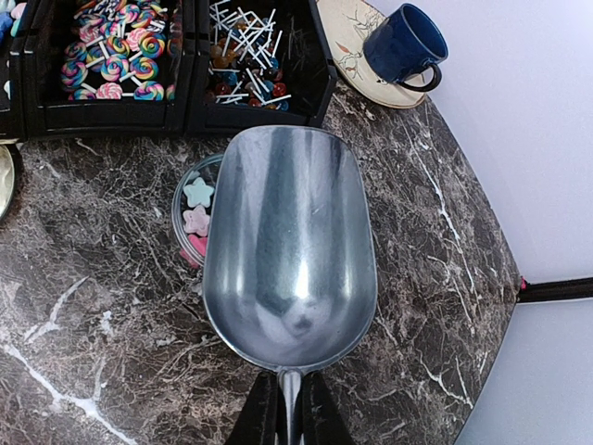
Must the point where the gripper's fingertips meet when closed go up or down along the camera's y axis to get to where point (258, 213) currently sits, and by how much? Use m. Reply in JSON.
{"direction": "up", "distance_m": 0.055}

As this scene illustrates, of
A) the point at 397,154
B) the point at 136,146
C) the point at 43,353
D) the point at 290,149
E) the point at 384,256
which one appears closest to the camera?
the point at 290,149

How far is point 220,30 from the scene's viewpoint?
0.908 ft

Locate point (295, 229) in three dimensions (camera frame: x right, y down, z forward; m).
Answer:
(0.003, 0.002, 0.119)

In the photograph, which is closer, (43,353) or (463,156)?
(43,353)

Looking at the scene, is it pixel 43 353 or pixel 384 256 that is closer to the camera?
pixel 43 353

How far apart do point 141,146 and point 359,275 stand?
21.0 centimetres

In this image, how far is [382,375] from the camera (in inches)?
12.16

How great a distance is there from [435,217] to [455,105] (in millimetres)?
218

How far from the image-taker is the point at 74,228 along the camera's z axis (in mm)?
201

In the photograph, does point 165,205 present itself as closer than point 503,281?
Yes

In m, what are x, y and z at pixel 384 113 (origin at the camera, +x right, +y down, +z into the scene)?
(0.127, -0.145, 0.391)

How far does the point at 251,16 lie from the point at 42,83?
0.225 metres

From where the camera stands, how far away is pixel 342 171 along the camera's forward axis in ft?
0.425

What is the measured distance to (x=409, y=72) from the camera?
1.185ft

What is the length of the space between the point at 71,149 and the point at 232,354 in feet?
0.692

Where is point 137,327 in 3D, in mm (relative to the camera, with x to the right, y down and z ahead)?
(-112, 78, 211)

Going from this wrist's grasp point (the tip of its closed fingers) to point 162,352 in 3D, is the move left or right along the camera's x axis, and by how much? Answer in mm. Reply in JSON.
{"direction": "left", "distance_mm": 96}

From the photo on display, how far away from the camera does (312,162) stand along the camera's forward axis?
0.131 metres

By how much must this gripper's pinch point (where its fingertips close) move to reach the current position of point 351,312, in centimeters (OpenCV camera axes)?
(2.1, -2.1, 1.0)

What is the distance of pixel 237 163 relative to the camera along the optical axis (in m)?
0.124

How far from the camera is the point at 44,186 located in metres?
0.193

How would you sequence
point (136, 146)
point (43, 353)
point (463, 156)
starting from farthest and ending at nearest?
point (463, 156)
point (136, 146)
point (43, 353)

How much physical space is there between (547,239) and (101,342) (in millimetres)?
695

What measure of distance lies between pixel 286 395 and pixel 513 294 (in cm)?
61.0

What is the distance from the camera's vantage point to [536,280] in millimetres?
532

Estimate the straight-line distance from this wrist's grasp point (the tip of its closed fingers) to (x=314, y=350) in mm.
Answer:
14
